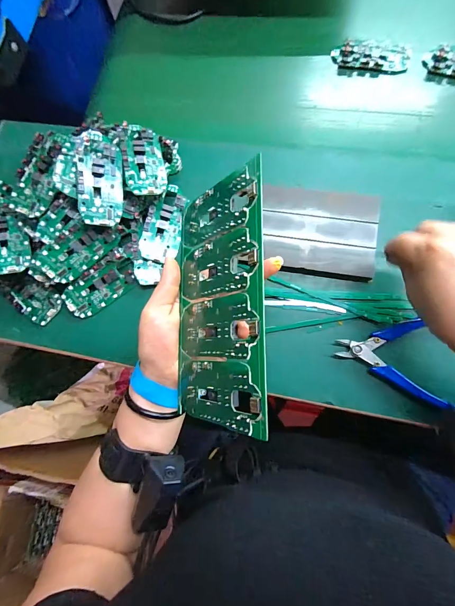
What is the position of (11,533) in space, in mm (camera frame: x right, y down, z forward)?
(-485, 518, 686)

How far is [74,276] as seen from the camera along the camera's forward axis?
352 millimetres

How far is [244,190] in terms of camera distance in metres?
0.22

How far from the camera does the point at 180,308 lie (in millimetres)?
282

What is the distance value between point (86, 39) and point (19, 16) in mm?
225

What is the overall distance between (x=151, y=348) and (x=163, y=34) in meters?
0.56

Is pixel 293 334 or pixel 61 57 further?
pixel 61 57

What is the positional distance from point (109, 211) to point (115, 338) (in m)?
0.15

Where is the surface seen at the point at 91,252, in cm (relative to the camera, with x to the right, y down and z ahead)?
(-15.8, -5.9, 35.5)

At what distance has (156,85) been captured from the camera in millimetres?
564

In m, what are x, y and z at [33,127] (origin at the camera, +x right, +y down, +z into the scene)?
(-0.288, -0.262, 0.455)

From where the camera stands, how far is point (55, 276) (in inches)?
13.56

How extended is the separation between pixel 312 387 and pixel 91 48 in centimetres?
79.4

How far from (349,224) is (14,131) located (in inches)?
19.14

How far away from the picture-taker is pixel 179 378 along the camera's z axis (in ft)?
0.89

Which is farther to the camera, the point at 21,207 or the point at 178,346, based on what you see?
the point at 21,207

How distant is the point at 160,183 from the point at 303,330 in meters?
0.23

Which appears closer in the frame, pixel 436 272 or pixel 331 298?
pixel 436 272

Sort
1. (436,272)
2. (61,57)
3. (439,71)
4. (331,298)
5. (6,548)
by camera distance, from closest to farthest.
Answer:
(436,272), (331,298), (439,71), (61,57), (6,548)

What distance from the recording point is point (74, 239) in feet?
1.13

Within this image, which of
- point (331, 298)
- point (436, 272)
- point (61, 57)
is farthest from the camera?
point (61, 57)

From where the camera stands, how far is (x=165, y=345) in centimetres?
26.9

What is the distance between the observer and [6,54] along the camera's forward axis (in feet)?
1.40
